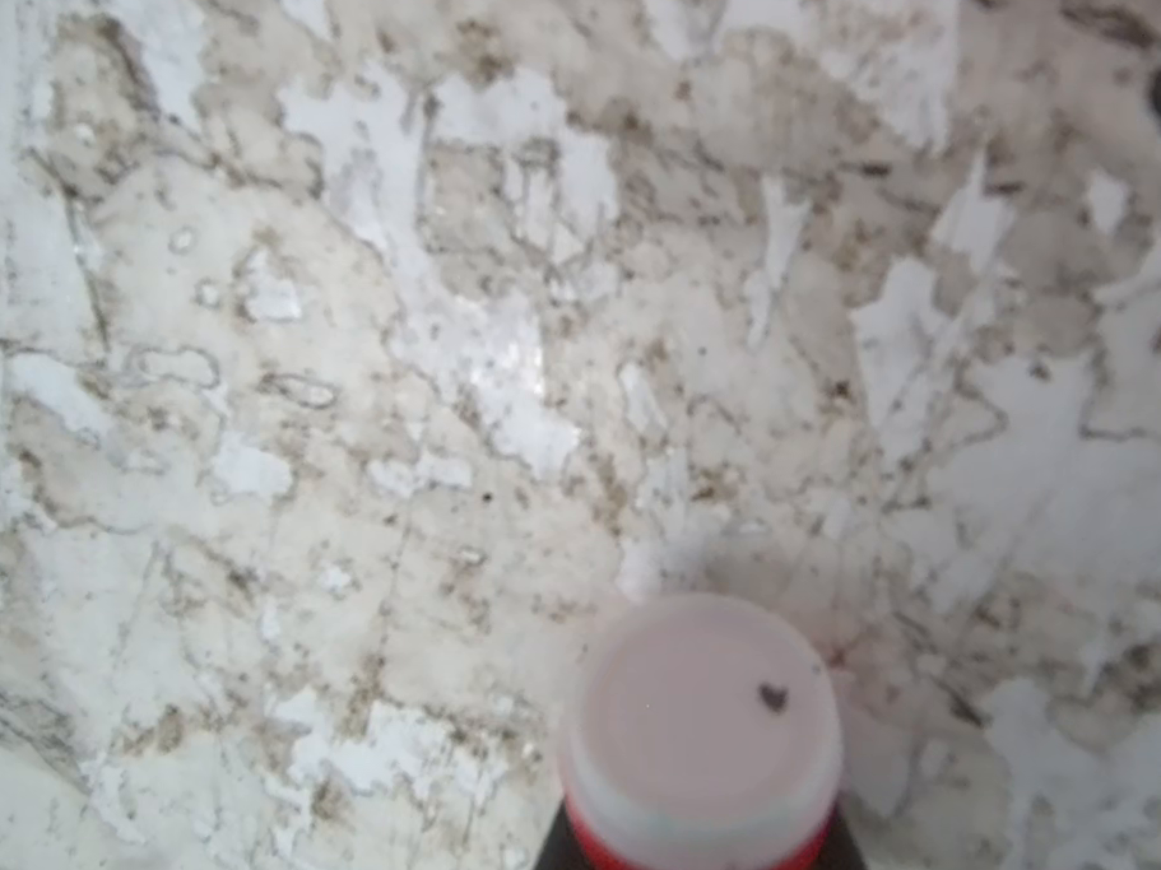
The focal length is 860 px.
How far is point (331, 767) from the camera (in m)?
0.12
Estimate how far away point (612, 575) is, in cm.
9.6
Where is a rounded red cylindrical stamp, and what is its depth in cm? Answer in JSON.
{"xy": [723, 822], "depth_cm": 7.3}
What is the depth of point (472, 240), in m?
0.09
